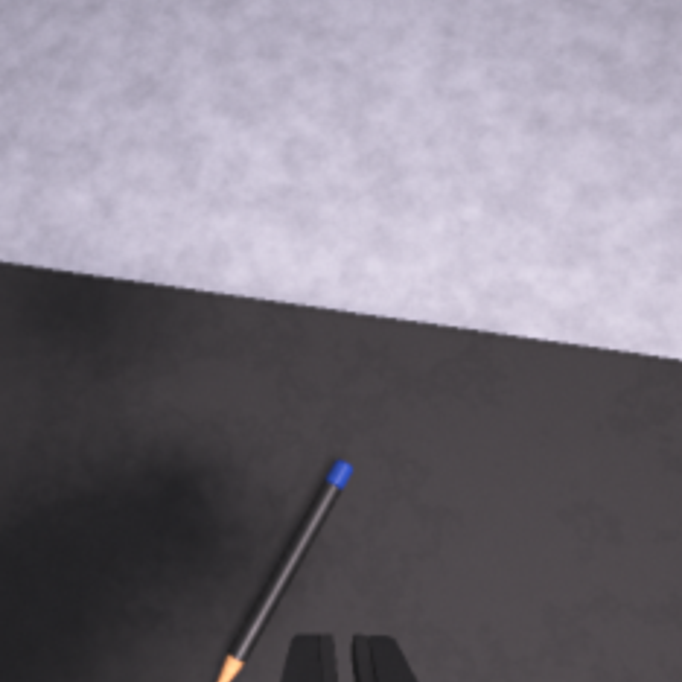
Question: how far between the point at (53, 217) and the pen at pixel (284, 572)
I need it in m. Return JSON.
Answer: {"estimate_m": 1.26}

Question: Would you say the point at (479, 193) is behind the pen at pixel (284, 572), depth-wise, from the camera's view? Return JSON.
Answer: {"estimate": true}

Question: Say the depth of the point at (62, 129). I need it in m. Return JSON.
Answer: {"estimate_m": 1.45}

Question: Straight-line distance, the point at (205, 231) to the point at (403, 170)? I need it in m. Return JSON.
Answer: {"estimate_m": 0.39}

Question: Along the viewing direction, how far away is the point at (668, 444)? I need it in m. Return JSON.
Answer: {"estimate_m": 0.31}

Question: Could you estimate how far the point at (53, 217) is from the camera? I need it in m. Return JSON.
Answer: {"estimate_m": 1.38}

